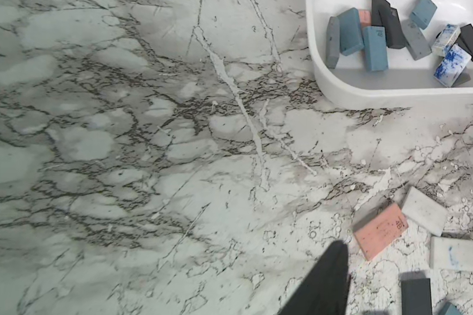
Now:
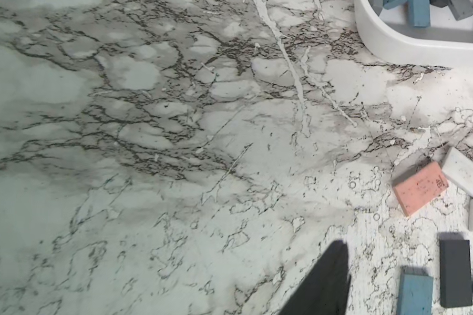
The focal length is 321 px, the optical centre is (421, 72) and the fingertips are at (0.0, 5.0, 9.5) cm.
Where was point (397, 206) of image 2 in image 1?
[358, 251]
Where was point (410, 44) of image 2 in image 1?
[364, 95]
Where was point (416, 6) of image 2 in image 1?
[372, 52]
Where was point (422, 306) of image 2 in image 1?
out of view
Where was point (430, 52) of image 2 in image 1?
[384, 99]
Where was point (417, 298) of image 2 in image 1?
out of view
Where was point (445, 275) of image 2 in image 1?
out of view
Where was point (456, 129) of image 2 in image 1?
[416, 167]
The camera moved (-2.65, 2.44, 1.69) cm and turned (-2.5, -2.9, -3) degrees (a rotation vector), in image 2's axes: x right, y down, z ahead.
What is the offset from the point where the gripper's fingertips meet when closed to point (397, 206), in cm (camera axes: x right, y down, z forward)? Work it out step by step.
In image 1: (358, 251)
Lens distortion: small
With the camera's turn undone = (358, 251) rotated by (2.5, 2.9, 3) degrees = (367, 229)
Shift in x = 367 - 397 = -30 px
Pixels from centre = 367 - 421 = -54 px
Depth = (focal length * move right - pixels from centre * move ahead) / shift = (321 * (-2.65) - (-54) * 1.69) / (-30) = (-850.65 - (-91.26)) / (-30) = -759.39 / (-30) = 25.3 cm
Right of the camera ~ -1.9 cm
Down from the camera ~ 9.9 cm
Offset = (right, down, depth) - fingertips = (-1.9, 9.9, 25.3) - (0.0, 5.0, 9.5) = (-1.9, 4.9, 15.8) cm
If I closed now, would that point be between the fingertips? no
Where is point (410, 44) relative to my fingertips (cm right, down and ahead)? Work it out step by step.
In image 1: (364, 95)
Lens distortion: small, but non-square pixels can throw off triangulation
Depth ~ 24.9 cm
Right of the camera ~ -0.8 cm
Down from the camera ~ -2.0 cm
Offset = (right, down, depth) - fingertips = (-0.8, -2.0, 24.9) - (0.0, 5.0, 9.5) = (-0.8, -7.0, 15.4) cm
If I closed now, would that point be between the fingertips? no
